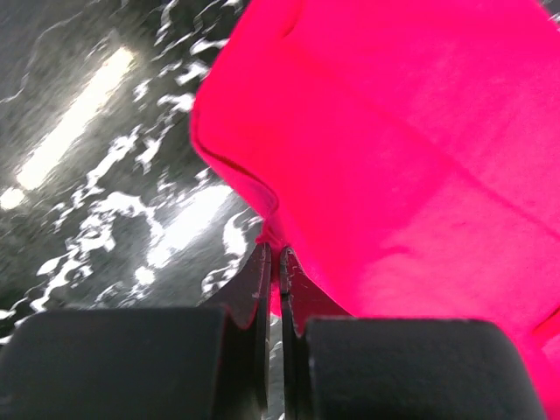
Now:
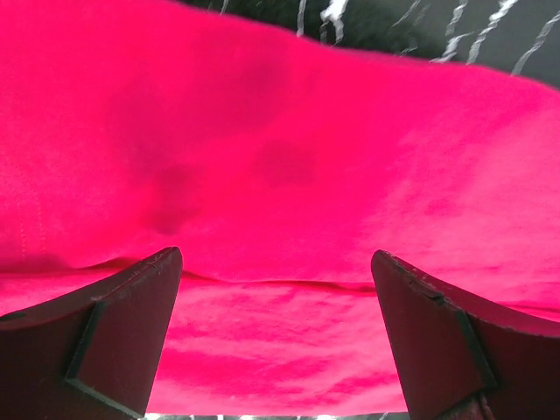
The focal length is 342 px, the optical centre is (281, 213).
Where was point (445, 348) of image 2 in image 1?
on the gripper
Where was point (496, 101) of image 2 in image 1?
out of view
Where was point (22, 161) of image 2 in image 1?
out of view
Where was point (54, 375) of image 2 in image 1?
on the gripper
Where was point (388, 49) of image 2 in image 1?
out of view
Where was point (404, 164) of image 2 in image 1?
[523, 71]
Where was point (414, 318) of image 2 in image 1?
on the gripper
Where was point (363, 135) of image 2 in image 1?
[514, 36]
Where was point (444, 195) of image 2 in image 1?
[532, 108]
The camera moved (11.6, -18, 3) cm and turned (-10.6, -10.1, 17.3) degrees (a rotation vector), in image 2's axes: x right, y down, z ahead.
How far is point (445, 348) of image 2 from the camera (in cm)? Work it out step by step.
Same point in image 1: it moves with the camera, so can't triangulate
Depth by eye ~ 8.5 cm
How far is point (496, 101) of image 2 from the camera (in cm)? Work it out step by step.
Same point in image 1: out of view, so can't triangulate
Depth by eye ~ 15.6 cm
